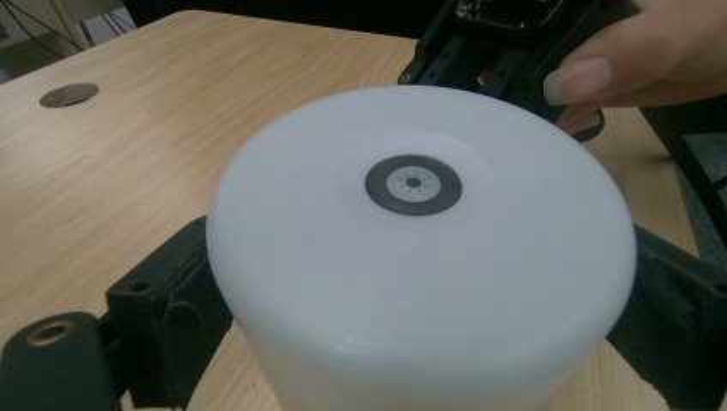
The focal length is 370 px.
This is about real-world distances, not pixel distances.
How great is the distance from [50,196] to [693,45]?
0.359m

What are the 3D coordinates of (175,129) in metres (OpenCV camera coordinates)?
(-0.158, -0.064, 0.311)

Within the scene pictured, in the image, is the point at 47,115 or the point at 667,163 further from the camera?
the point at 47,115

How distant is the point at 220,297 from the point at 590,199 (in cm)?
7.6

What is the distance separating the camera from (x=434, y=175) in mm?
72

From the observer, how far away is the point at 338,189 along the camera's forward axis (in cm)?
7.0

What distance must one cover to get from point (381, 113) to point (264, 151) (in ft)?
0.092

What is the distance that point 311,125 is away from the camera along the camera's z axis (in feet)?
0.274

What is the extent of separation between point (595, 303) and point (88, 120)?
393mm

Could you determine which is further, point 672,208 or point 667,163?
point 667,163

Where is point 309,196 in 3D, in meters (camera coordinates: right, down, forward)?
(-0.010, -0.002, 0.068)

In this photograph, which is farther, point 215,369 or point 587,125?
point 587,125

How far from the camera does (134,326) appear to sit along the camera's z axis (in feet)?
0.206

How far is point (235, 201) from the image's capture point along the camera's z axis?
0.222 ft

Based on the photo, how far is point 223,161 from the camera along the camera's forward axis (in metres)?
0.277

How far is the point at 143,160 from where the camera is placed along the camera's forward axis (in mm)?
281

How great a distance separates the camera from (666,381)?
0.065 metres
